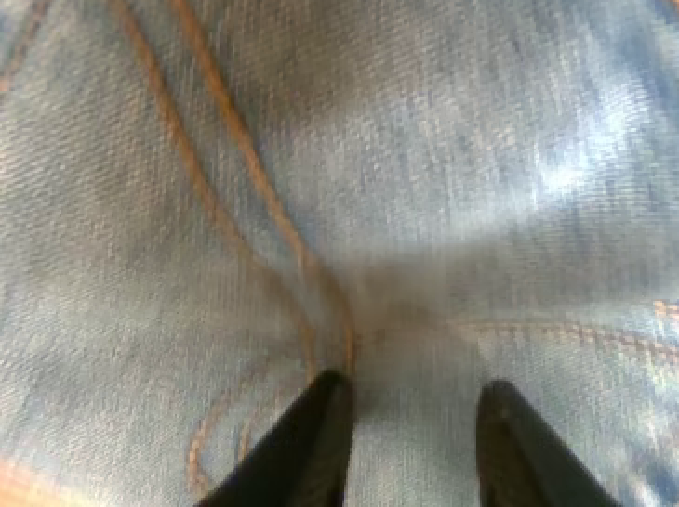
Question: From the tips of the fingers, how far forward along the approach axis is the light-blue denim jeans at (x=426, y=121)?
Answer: Still 0.031 metres.

